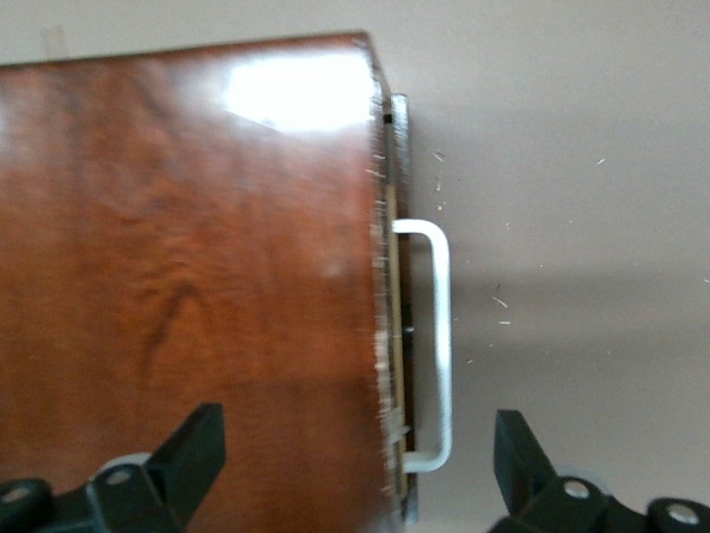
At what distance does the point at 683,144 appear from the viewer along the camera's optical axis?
38.0 centimetres

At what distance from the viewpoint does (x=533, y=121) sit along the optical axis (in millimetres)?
393

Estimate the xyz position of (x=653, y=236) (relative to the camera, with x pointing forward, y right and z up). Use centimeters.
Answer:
(39.7, 26.0, 2.7)

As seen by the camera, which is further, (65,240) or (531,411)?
(531,411)

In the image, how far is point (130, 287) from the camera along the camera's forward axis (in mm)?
243

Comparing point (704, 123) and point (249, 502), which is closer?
point (249, 502)

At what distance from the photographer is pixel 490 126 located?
0.40 meters

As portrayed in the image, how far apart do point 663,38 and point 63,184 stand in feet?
1.45

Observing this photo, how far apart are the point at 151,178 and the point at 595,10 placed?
1.199 feet

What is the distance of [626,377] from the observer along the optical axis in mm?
425

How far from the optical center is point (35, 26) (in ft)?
1.44

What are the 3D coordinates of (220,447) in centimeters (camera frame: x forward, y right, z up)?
(15.1, -4.4, -5.9)

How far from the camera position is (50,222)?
24.2 cm

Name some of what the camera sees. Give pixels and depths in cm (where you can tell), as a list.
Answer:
- box (181, 221): 23.3 cm
- handle (440, 341)

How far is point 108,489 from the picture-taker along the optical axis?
0.11 meters

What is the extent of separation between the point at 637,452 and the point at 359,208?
40.6cm

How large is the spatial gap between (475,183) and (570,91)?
10.7 centimetres

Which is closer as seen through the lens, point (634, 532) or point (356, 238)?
point (634, 532)
